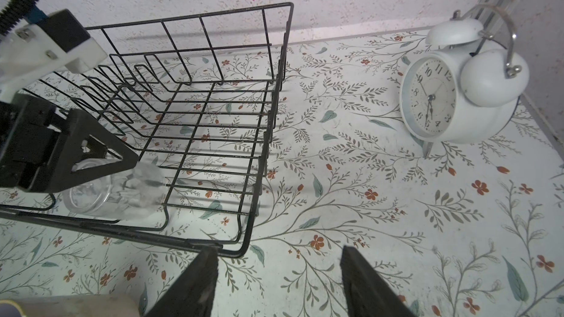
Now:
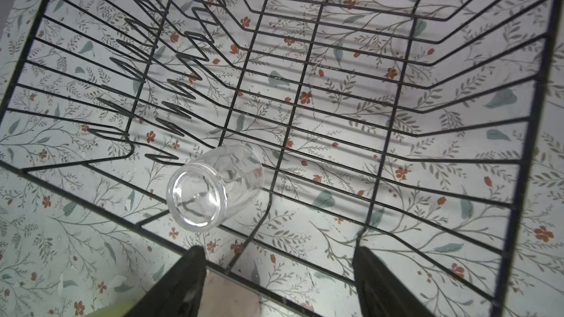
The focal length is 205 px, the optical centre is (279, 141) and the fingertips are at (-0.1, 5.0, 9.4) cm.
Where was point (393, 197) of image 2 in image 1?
[266, 193]
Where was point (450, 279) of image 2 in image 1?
[314, 250]
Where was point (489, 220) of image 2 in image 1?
[334, 194]
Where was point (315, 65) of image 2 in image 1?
[213, 117]
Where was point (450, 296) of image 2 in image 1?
[316, 266]
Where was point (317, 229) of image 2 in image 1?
[207, 235]
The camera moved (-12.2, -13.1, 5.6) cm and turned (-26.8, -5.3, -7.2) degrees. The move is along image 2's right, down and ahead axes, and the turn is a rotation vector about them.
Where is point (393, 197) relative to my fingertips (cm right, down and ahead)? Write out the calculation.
Same point in image 1: (266, 193)
Lens distortion: small
With the camera's turn undone = (266, 193) rotated by (26.8, 5.3, 7.2) degrees = (285, 95)
Disparity in x = 285 − 393 = -108 px
Pixels from centre = 285 − 279 = 6 px
Depth = (focal length × move right − pixels from centre × move ahead) / disparity = (205 × (-12.2) − 6 × 5.6) / (-108) = (-2501 − 33.6) / (-108) = -2534.6 / (-108) = 23.5 cm
Right of the camera ≈ 13.1 cm
Down from the camera ≈ 6.0 cm
Offset = (right, down, depth) − fingertips = (13.1, 6.0, 23.5) − (-0.1, 5.0, 9.4) = (13.2, 1.0, 14.1) cm
Between the fingers? no
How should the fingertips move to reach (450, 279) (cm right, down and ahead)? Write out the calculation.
Same point in image 1: (314, 250)
Lens distortion: small
With the camera's turn undone = (314, 250) rotated by (26.8, 5.3, 7.2) degrees = (322, 150)
Disparity in y = 150 − 279 = -129 px
Pixels from centre = 150 − 141 = 9 px
Depth = (focal length × move down − pixels from centre × move ahead) / disparity = (205 × (-13.1) − 9 × 5.6) / (-129) = (-2685.5 − 50.4) / (-129) = -2735.9 / (-129) = 21.2 cm
Right of the camera ≈ 17.7 cm
Down from the camera ≈ 13.4 cm
Offset = (right, down, depth) − fingertips = (17.7, 13.4, 21.2) − (-0.1, 5.0, 9.4) = (17.8, 8.4, 11.8) cm
Between the fingers? no
